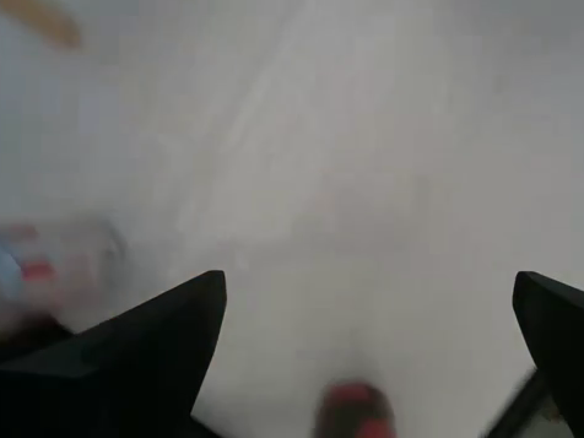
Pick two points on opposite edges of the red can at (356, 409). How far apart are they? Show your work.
True size ≈ 5.9 cm
Edge pixels: (318, 409), (390, 409)
Size in pixels = 390 - 318 = 72 px
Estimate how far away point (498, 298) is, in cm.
31.4
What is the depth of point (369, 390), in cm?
32.6
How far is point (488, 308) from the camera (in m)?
0.32
